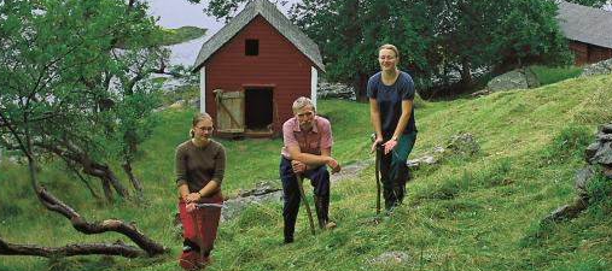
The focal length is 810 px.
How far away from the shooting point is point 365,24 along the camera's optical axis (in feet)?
124

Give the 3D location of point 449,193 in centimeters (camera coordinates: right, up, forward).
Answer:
(198, -80, 1109)

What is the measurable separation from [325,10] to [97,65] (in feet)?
81.8

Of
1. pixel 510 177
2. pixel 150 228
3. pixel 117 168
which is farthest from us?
pixel 117 168

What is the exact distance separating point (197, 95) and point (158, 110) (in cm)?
659

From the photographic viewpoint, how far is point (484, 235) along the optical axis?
8.69 metres

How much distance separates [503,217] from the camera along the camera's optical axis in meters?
9.36

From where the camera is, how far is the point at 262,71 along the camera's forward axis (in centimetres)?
3380

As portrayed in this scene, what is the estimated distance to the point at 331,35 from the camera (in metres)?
39.9

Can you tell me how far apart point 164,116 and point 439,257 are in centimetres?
2953

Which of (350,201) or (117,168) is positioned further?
(117,168)

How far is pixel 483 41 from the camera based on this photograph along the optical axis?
41105 millimetres

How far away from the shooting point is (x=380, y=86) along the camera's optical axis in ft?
32.5

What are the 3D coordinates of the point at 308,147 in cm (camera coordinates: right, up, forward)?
(4, -14, 970)

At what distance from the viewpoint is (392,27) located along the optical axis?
3683cm

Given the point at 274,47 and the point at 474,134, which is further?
the point at 274,47

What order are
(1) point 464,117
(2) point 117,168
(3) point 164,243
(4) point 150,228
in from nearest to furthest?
(3) point 164,243 < (4) point 150,228 < (1) point 464,117 < (2) point 117,168

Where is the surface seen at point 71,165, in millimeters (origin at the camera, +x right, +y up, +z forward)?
(-5338, -678, 19467)

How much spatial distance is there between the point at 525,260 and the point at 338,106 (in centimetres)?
3107

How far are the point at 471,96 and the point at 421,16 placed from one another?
523 centimetres

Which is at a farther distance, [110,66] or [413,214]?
[110,66]

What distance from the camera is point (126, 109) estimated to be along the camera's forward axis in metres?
21.1

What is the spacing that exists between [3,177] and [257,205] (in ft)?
46.6
